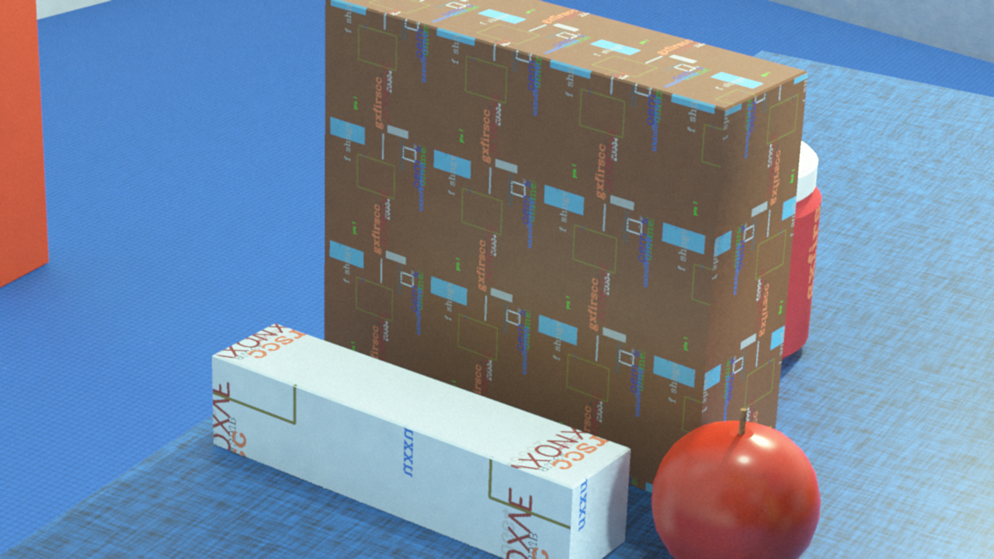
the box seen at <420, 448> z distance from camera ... 37.2 in
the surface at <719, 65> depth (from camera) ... 37.5 in
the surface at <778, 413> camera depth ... 41.7 in
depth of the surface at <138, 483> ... 38.7 in
